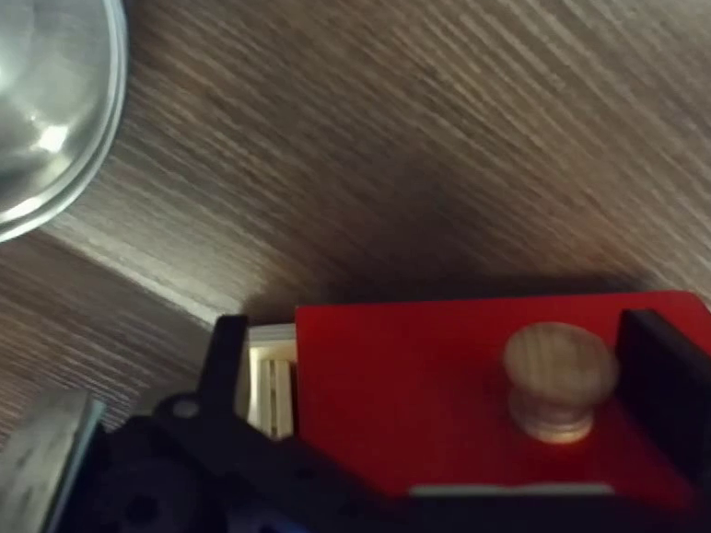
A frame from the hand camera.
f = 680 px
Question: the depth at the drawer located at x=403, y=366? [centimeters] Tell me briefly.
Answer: Roughly 16.5 centimeters.

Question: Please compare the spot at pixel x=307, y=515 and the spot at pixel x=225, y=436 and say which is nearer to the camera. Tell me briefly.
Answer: The spot at pixel x=307, y=515 is nearer.

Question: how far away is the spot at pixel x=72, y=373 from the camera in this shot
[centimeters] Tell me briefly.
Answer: Its depth is about 21.6 centimeters.

